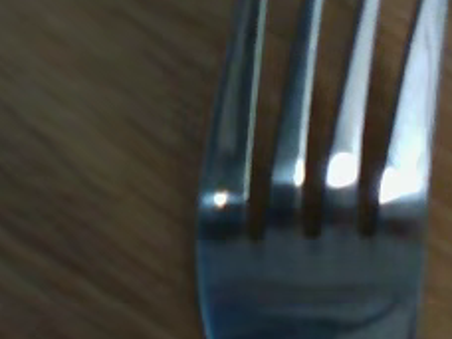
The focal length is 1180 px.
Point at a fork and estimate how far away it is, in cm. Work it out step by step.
Location: (310, 314)
Opposite edges: (197, 245), (422, 266)
Size in the image = √((422 − 197)² + (266 − 245)²) = 226 px
Physical size ≈ 2.7 cm
Distance = focal length × physical size / size in the image = 1180 × 2.7 / 226 = 14.1 cm
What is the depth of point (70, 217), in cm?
15.2
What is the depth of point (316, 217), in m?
0.148
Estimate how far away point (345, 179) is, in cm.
14.8
